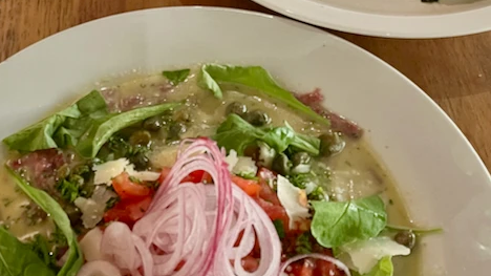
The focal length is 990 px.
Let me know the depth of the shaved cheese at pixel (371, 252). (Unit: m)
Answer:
0.508 meters
